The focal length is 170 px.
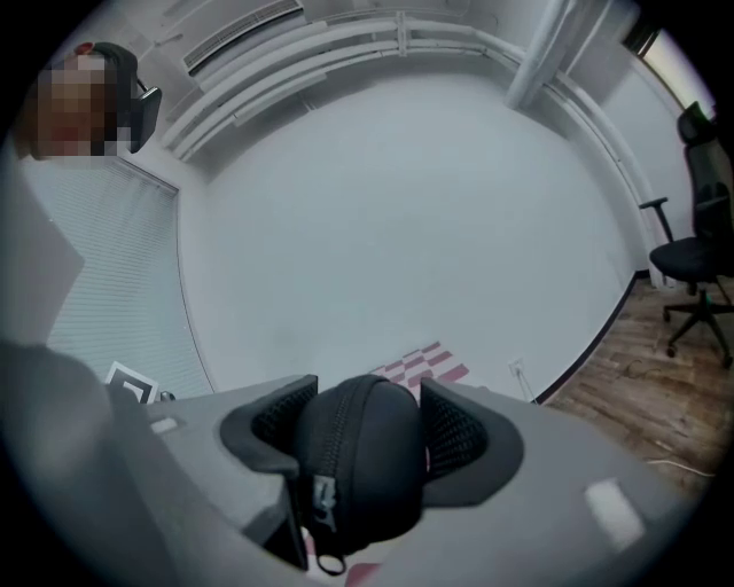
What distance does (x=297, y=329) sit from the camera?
0.853 meters

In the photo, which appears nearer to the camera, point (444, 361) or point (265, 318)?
point (444, 361)

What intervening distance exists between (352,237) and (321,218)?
8.40 inches

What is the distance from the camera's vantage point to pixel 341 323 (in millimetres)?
828

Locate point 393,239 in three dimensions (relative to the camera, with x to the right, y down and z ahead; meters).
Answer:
(0.122, -0.270, 0.822)

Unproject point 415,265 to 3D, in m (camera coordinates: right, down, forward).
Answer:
(0.222, -0.137, 0.803)

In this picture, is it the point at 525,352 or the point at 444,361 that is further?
the point at 525,352

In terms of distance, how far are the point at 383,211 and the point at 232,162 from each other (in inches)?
54.45

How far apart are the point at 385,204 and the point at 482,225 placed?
0.516m

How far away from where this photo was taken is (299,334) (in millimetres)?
850

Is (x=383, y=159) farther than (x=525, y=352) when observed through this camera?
Yes

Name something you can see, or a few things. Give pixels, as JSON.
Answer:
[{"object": "black zippered case", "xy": [361, 476]}]

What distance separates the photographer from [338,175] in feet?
2.878

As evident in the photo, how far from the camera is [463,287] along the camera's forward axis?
2.531 feet

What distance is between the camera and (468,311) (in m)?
0.762

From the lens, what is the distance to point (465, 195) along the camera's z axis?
0.794m

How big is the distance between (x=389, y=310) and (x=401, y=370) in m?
0.288

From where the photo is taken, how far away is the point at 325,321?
2.748 ft
